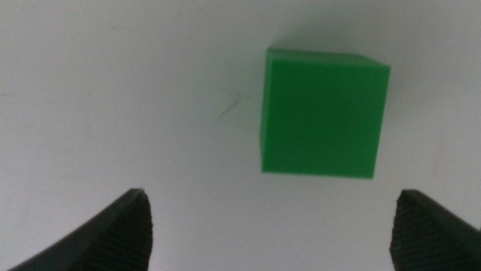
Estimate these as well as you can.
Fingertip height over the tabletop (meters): 0.10
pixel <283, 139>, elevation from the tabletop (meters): 0.05
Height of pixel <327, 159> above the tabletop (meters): 0.05
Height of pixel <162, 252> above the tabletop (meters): 0.00
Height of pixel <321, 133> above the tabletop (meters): 0.05
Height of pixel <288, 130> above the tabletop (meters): 0.05
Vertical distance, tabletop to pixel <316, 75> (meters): 0.05
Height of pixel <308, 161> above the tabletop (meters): 0.05
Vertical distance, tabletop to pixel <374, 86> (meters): 0.05
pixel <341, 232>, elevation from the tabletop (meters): 0.00
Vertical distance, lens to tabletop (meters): 0.21
